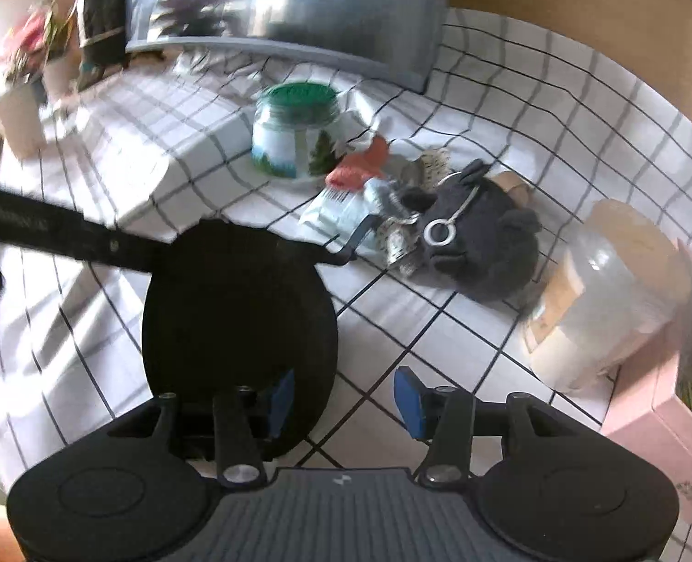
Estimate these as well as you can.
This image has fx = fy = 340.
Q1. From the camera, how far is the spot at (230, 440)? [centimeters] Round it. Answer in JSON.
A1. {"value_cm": 6}

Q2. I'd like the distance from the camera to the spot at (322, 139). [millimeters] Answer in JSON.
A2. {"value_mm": 261}

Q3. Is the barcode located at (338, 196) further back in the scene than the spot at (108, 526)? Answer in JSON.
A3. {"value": true}

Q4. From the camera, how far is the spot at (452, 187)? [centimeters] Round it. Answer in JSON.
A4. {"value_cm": 21}

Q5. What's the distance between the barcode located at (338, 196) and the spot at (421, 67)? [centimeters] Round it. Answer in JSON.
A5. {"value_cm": 13}

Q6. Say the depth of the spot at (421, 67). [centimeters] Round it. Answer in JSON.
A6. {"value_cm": 24}

